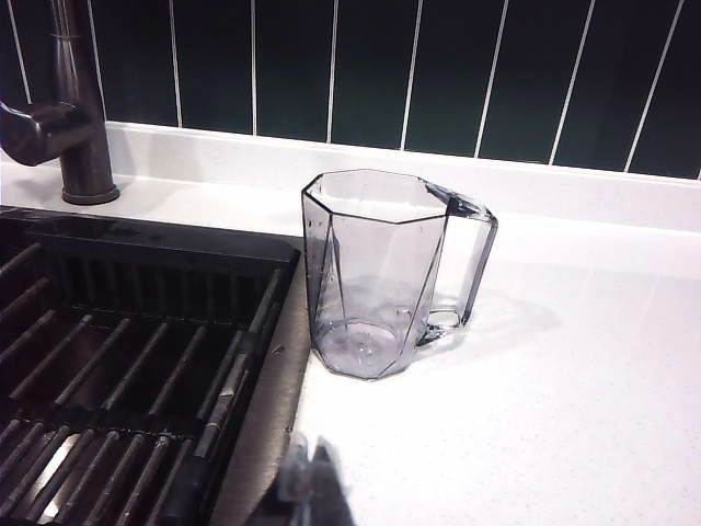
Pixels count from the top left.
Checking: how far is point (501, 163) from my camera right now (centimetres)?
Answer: About 51.6 centimeters.
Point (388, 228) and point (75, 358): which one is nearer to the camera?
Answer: Point (388, 228).
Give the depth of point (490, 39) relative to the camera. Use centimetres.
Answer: About 46.9 centimeters.
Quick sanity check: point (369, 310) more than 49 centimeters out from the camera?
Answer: No.
